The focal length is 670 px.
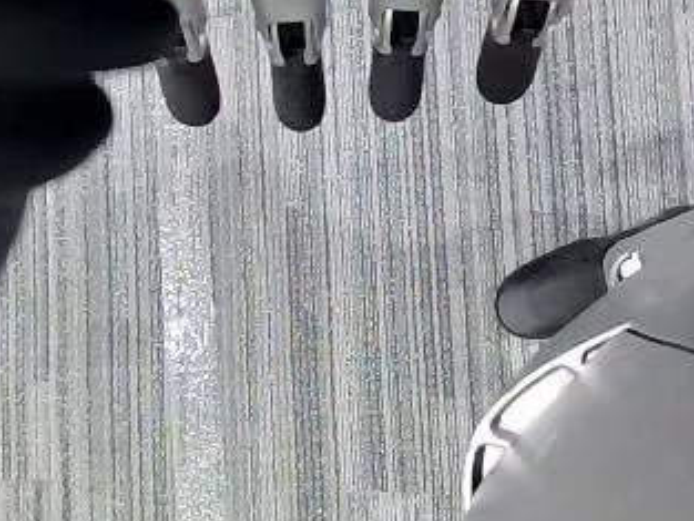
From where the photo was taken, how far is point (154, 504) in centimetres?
64.9

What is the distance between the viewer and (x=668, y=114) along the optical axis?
0.557m

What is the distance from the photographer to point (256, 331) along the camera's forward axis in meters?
0.622

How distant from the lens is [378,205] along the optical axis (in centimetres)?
59.5

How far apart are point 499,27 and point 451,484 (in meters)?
0.519

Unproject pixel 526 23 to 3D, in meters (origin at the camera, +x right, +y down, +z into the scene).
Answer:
(0.036, -0.048, 0.137)

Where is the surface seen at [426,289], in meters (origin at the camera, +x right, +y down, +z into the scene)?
(0.068, 0.024, 0.592)

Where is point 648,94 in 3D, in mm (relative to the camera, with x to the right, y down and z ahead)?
(243, -136, 558)

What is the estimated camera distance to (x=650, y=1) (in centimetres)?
55.6

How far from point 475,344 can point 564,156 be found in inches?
6.86

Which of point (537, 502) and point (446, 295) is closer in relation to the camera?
point (537, 502)

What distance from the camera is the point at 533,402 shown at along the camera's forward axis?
6.99 inches

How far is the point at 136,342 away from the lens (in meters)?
0.645

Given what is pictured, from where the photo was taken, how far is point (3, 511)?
68.0 cm

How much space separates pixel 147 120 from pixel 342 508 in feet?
1.326

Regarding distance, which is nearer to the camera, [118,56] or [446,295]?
[118,56]

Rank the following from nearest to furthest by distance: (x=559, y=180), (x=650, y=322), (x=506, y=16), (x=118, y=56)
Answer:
(x=118, y=56)
(x=506, y=16)
(x=650, y=322)
(x=559, y=180)

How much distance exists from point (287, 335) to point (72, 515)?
0.291 meters

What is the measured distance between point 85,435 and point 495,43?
63.1 centimetres

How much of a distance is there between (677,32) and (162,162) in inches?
18.06

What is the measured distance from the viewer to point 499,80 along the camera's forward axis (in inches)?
6.15

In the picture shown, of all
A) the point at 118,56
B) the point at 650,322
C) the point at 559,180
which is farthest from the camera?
the point at 559,180

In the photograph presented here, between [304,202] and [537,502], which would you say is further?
[304,202]
